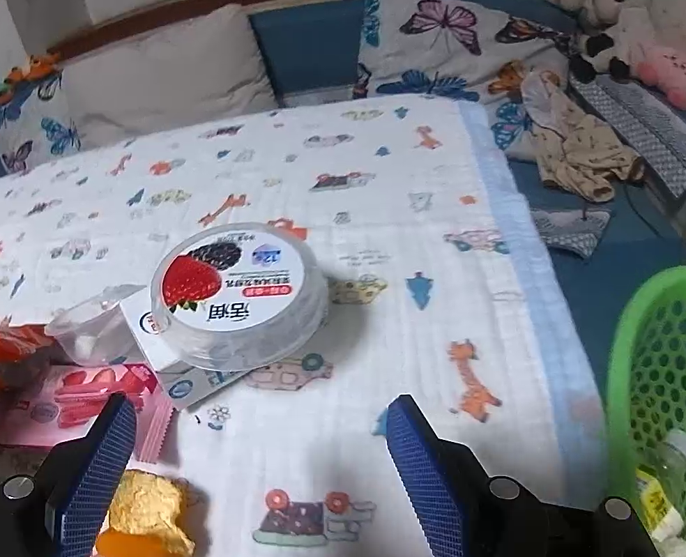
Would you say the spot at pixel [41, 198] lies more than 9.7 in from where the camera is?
Yes

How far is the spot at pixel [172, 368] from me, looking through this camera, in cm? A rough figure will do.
20 cm

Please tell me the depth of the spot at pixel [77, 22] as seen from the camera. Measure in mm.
1440 mm

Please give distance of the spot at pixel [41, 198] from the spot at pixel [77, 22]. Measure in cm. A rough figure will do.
165 cm

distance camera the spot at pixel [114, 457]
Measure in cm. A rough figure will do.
9 cm

